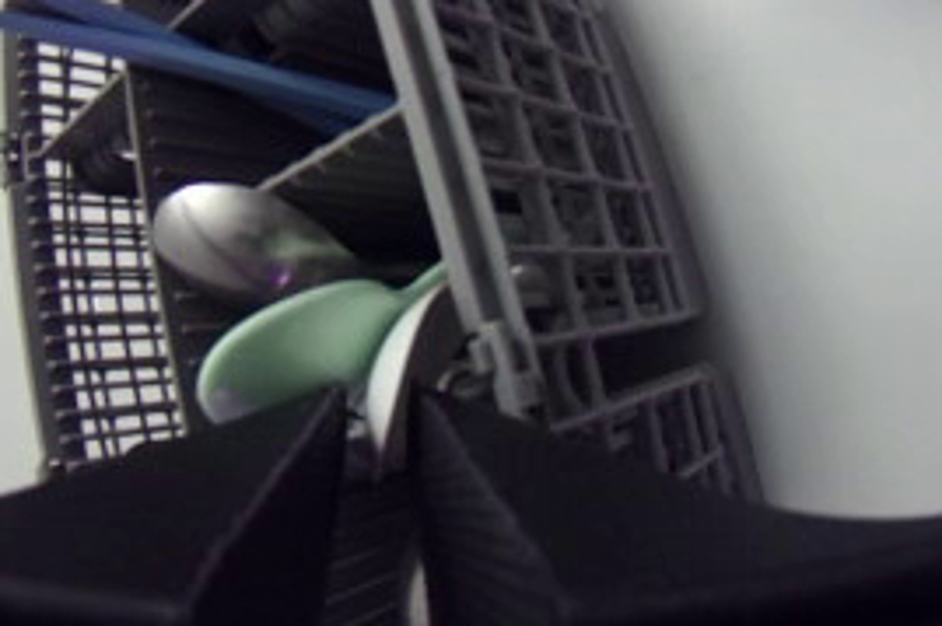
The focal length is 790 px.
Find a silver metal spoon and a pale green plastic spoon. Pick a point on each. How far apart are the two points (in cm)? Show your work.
Silver metal spoon: at (253, 236), depth: about 15.5 cm
Pale green plastic spoon: at (288, 358), depth: about 11.0 cm
Difference in the image plane: about 1.9 cm
Depth difference = 15.5 - 11.0 = 4.5 cm
Total distance = sqrt(difference in the image plane^2 + depth difference^2) = sqrt(1.9^2 + 4.5^2) = 4.9 cm
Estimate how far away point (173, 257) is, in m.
0.159
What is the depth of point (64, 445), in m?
0.200
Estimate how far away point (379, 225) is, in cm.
17.7
